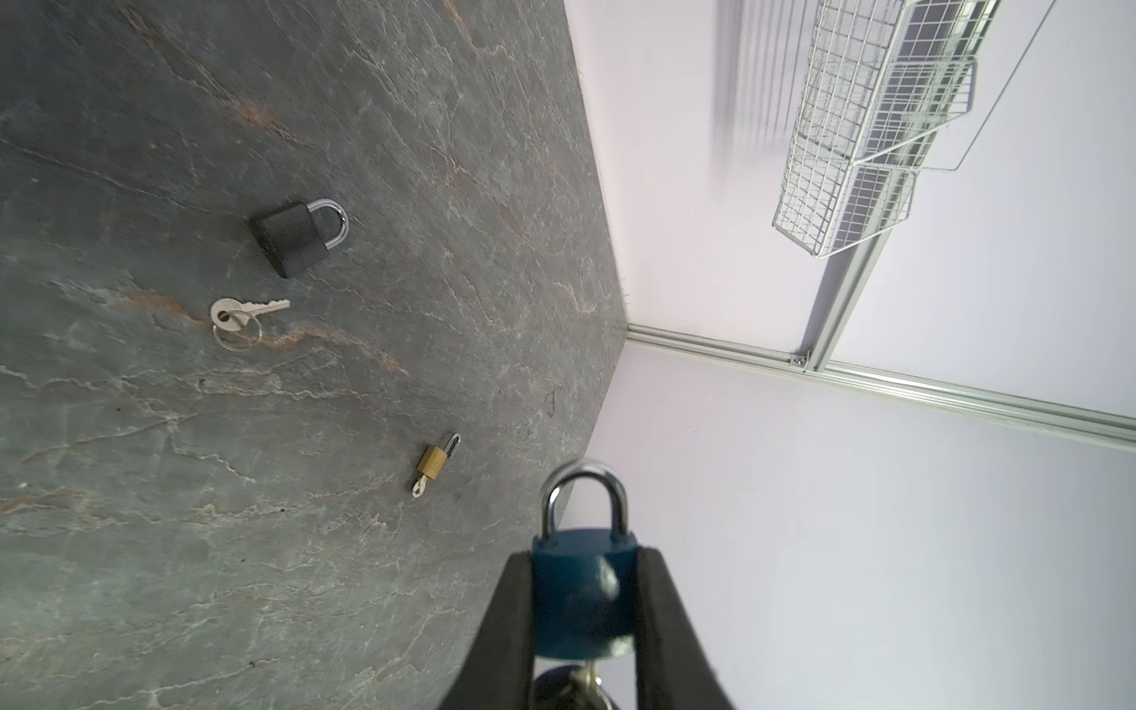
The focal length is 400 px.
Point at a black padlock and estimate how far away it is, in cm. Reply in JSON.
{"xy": [286, 232], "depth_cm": 22.0}
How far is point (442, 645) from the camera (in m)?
0.453
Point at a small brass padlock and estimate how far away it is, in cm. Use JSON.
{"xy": [435, 457], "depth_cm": 37.1}
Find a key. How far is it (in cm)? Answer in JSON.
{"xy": [231, 321], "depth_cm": 21.2}
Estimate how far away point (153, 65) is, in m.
0.172
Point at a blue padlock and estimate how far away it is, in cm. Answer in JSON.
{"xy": [586, 595], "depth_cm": 8.0}
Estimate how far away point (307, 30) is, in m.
0.222
